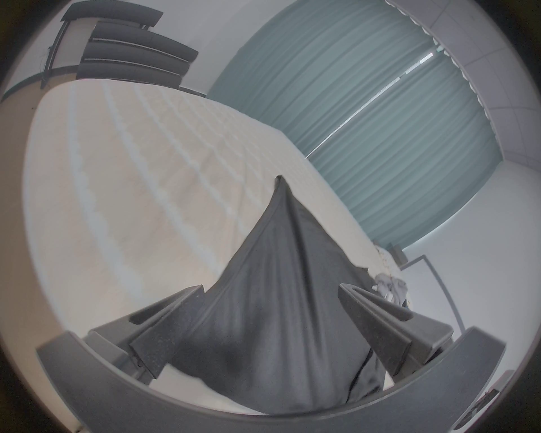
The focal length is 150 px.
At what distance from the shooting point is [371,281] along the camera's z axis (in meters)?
0.440

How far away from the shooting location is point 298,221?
30.7 cm

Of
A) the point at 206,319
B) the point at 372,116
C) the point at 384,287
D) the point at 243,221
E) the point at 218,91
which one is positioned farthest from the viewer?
the point at 218,91

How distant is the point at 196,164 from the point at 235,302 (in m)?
0.207

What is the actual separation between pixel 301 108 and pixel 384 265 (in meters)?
1.756

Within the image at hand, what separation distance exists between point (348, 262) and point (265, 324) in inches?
14.51

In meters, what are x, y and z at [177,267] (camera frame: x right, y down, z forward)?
(-0.086, 0.048, 0.117)

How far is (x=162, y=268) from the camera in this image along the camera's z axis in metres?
0.107

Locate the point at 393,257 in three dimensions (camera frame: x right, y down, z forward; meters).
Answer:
(1.518, 0.505, 1.417)

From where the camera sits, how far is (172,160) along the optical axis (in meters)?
0.180

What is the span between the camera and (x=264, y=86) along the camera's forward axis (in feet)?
4.391

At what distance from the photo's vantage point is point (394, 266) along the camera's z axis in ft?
3.337

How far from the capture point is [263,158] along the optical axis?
43.3 centimetres

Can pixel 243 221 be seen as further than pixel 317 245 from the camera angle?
No

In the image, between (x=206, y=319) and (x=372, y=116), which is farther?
(x=372, y=116)

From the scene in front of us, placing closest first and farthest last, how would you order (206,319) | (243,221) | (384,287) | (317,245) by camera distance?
(206,319) < (243,221) < (317,245) < (384,287)

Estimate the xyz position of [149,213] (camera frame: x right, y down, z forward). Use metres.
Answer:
(-0.123, -0.003, 0.124)

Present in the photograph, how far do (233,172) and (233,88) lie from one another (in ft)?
6.490

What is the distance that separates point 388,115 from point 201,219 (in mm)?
1845

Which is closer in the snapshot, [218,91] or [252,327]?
[252,327]

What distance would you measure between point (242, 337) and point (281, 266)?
11.3 cm

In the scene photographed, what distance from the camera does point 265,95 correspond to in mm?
1382

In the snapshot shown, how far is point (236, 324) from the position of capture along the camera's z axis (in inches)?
4.62
